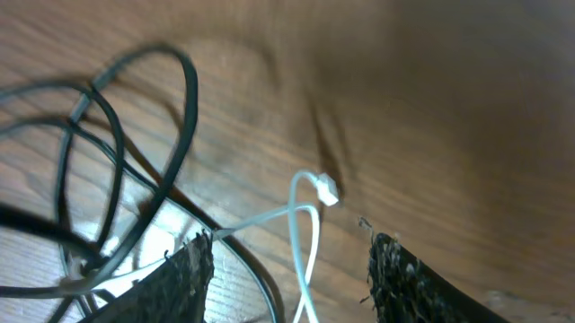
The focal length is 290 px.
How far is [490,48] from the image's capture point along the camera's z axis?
0.186m

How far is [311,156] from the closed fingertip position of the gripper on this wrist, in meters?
0.099

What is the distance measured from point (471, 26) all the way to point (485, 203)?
4.65 inches

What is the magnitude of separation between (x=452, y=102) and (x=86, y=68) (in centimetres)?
22.4

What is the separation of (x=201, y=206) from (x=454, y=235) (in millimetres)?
173

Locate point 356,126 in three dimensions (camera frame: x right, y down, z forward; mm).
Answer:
(45, -21, 185)

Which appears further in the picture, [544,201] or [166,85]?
[544,201]

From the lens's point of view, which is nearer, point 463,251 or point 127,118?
point 127,118

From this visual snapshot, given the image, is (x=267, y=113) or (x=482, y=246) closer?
(x=267, y=113)

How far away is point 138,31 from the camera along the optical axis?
0.165m

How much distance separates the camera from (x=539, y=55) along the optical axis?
0.622ft

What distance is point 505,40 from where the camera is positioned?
18.6 cm

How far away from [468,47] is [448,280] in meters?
0.160

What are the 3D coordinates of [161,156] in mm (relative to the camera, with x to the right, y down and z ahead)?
(-75, -2, 176)

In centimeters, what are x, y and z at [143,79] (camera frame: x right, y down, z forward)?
(-8.2, -4.7, 16.9)

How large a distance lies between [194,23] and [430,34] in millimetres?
144

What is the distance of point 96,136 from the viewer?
0.559 ft

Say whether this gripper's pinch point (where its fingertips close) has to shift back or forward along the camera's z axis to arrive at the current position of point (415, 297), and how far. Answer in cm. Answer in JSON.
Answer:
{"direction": "back", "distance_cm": 2.9}

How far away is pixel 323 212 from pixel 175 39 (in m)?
0.138

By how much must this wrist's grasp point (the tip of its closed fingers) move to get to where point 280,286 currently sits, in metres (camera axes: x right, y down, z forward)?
(-0.002, 0.050, 0.100)

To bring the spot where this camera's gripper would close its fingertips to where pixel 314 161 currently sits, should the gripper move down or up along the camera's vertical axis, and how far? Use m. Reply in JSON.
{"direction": "up", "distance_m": 0.034}

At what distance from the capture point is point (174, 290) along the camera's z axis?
2.78 inches

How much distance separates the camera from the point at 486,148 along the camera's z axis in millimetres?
195

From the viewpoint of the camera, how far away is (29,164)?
0.169 m

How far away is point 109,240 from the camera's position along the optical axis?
0.590 ft
